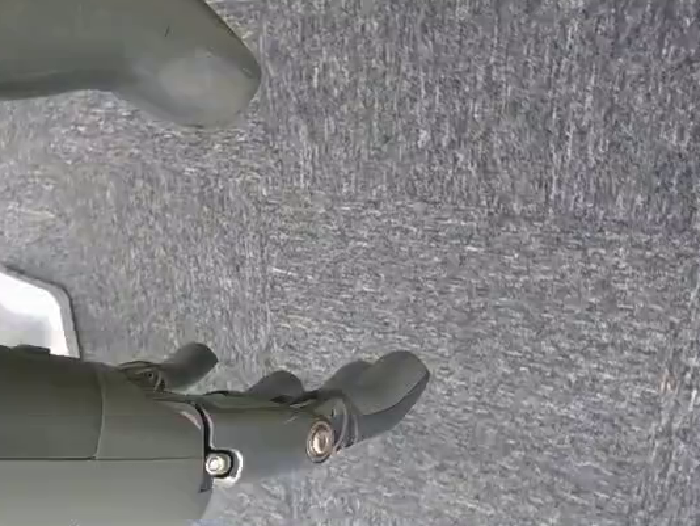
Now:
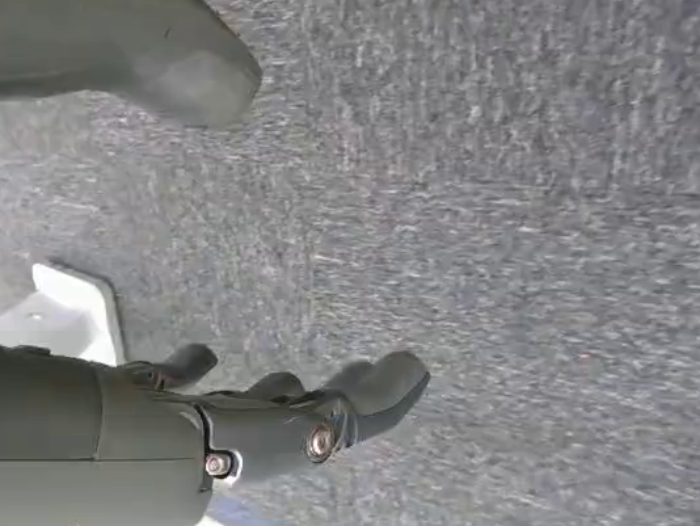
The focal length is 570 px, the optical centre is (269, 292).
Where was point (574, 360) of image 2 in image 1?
[515, 372]
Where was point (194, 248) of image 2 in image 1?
[152, 258]
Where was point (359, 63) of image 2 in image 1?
[315, 84]
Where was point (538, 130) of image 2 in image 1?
[482, 155]
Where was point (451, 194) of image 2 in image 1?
[402, 213]
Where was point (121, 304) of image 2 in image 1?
[77, 312]
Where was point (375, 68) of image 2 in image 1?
[330, 90]
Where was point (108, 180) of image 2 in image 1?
[65, 187]
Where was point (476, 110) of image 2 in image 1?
[425, 134]
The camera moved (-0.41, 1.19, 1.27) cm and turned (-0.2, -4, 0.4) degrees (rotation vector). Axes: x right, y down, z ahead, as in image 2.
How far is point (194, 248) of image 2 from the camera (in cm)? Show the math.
Match in image 1: (152, 258)
Lens distortion: small
Without the rotation = (152, 258) rotated by (0.2, 4, -0.4) degrees = (193, 257)
Shift in y = 257 - 248 = 9 px, too small to triangulate
Depth ≈ 81.8 cm
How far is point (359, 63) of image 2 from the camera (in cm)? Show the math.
Match in image 1: (315, 84)
Lens distortion: small
Without the rotation = (315, 84) rotated by (0.2, 4, -0.4) degrees = (354, 80)
Shift in y = 80 - 63 = 17 px
Pixels from centre = 80 - 292 = -212 px
Depth = (focal length × move down - pixels from centre × move ahead) / shift = (570 × 1.19 - (-212) × 1.27) / 17 = (678.3 - (-269.24)) / 17 = 947.54 / 17 = 55.7 cm
